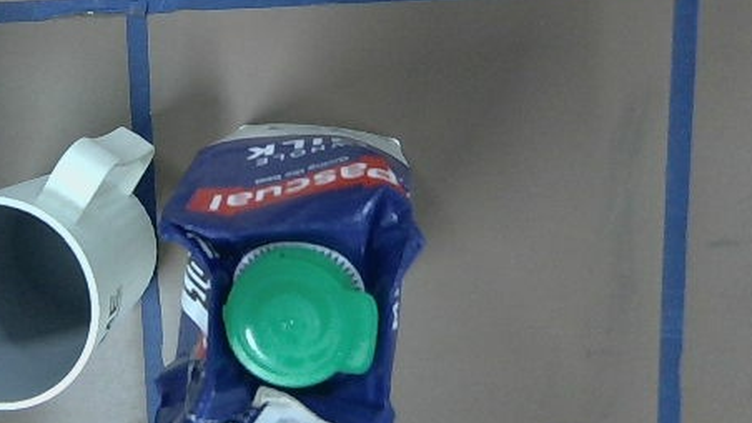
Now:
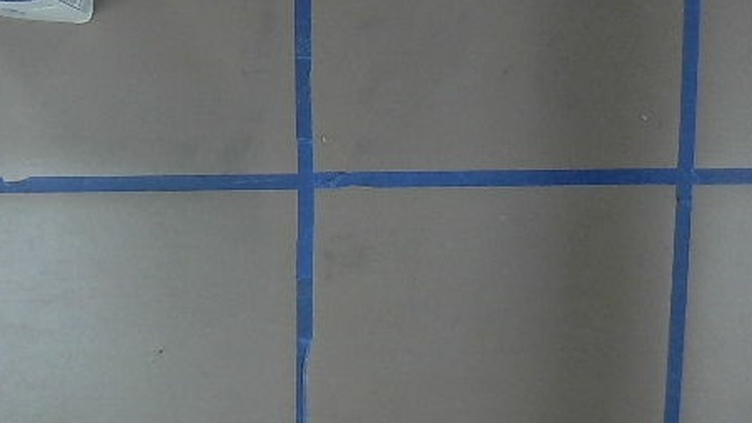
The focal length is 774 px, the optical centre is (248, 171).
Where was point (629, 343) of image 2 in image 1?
out of view
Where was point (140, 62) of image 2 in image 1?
[447, 338]
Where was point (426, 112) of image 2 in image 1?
out of view
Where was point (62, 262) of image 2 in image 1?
out of view
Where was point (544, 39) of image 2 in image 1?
out of view
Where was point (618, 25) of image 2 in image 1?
out of view
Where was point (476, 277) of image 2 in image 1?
out of view
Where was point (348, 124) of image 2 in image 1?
[732, 422]
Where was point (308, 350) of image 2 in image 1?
out of view
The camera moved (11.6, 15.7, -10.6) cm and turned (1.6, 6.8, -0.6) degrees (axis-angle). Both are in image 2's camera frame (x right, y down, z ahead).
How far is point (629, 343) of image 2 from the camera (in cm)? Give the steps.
Match in image 1: out of view, so can't triangulate
Depth: about 49.3 cm
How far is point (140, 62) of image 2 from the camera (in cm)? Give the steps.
Match in image 1: (447, 338)
Lens distortion: small
With the camera's turn undone = (447, 338) rotated by (-1.6, -6.8, 0.6) degrees = (351, 358)
Parallax in y = 358 - 62 = 296 px
Pixels from centre = 358 - 171 = 187 px
Depth = (focal length * move down - pixels from centre * move ahead) / parallax = (774 * 15.7 - 187 * (-10.6)) / 296 = (12151.8 - (-1982.2)) / 296 = 14134 / 296 = 47.8 cm
